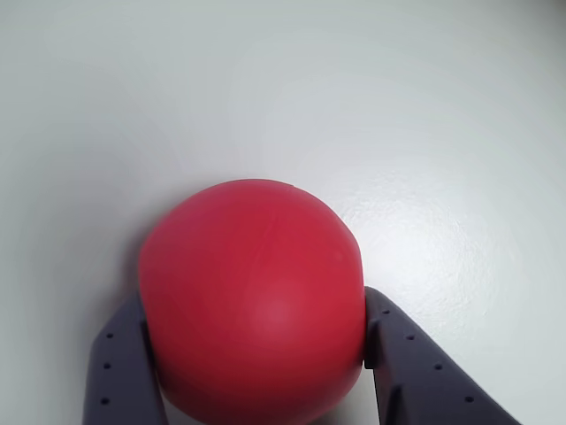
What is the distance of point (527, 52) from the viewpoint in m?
0.159

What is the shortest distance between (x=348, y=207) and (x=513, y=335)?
6.9 cm

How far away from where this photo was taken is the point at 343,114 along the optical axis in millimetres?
154

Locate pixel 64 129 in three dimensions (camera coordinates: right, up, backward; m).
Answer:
(-0.092, 0.029, -0.151)

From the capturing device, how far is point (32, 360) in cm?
13.9

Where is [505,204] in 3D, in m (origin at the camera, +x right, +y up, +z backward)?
(0.062, 0.002, -0.150)

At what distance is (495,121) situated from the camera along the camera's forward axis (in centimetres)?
15.4

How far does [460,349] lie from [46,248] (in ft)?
0.473

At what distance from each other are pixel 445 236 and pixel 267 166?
60 mm

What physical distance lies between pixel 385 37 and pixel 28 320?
0.163 m

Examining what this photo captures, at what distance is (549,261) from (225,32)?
0.137m

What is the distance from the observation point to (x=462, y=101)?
15.5 centimetres

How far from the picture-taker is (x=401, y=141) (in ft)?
0.501

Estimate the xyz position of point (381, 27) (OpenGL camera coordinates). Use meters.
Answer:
(0.022, 0.064, -0.159)

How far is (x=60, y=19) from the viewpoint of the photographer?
0.521ft

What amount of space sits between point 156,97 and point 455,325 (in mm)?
124

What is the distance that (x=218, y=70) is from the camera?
156 mm

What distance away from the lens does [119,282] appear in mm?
145
